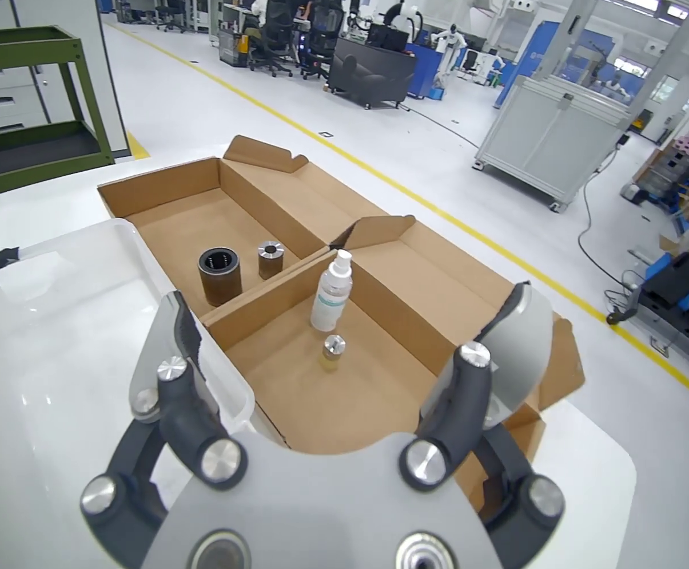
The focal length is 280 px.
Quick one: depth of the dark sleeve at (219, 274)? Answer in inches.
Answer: 13.2
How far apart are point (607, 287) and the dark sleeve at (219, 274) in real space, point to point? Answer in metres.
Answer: 2.438
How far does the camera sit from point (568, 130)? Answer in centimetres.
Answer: 224.6
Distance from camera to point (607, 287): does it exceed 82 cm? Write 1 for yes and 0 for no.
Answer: 1
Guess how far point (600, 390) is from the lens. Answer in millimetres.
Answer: 1196
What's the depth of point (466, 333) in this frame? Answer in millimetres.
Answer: 378
